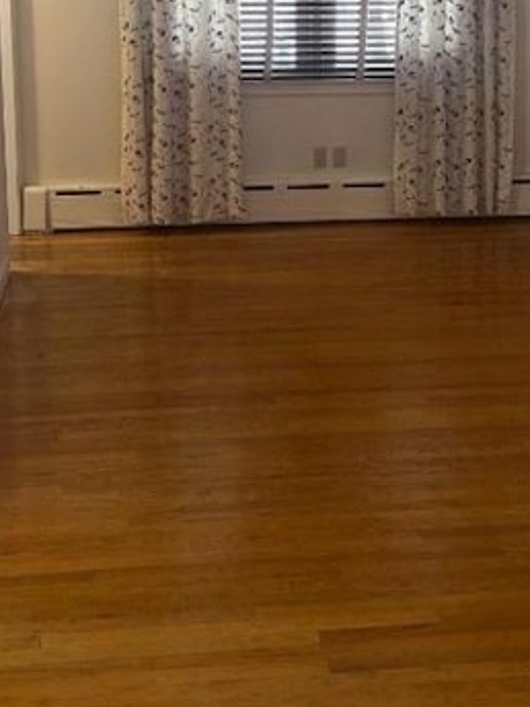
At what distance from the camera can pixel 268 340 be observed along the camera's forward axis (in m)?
4.63

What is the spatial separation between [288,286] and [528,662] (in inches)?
115

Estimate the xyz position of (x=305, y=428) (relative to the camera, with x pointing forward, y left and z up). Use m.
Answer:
(3.81, -0.12, -0.22)

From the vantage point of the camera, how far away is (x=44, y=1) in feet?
19.8

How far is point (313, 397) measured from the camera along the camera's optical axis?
4.06 m

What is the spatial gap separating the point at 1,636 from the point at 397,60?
4295 mm

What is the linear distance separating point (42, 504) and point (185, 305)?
1.85 meters

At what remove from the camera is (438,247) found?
601 centimetres

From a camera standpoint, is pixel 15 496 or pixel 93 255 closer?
pixel 15 496

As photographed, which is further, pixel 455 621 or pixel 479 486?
pixel 479 486

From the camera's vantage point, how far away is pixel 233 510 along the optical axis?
130 inches

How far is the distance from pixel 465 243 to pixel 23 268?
2169mm

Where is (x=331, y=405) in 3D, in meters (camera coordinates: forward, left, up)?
(3.98, -0.22, -0.16)

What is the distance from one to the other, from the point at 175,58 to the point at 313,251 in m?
1.22

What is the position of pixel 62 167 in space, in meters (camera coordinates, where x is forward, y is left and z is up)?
(6.31, 1.05, 0.97)

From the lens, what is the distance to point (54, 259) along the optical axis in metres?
5.83

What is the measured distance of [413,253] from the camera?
5892 mm

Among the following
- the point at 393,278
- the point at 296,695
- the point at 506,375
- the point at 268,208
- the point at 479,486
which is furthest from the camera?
the point at 268,208

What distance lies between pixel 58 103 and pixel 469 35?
2171 millimetres

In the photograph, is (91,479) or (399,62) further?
(399,62)

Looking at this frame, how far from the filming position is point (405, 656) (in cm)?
264

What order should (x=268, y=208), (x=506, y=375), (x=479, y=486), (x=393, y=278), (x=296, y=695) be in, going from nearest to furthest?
(x=296, y=695), (x=479, y=486), (x=506, y=375), (x=393, y=278), (x=268, y=208)

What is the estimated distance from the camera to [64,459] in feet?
11.9
